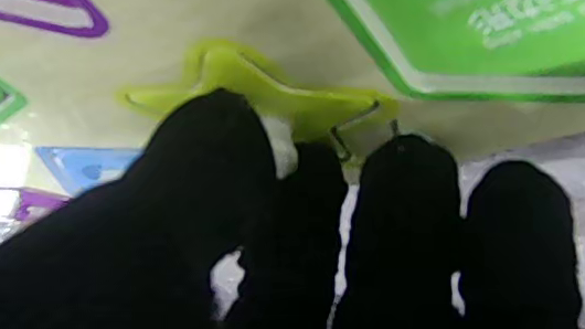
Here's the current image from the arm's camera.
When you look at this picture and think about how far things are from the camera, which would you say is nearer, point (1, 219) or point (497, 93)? point (497, 93)
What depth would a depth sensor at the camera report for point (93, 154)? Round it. 14 cm
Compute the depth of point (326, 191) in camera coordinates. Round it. 12 cm
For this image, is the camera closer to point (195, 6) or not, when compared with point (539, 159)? yes
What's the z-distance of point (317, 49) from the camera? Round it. 9 cm
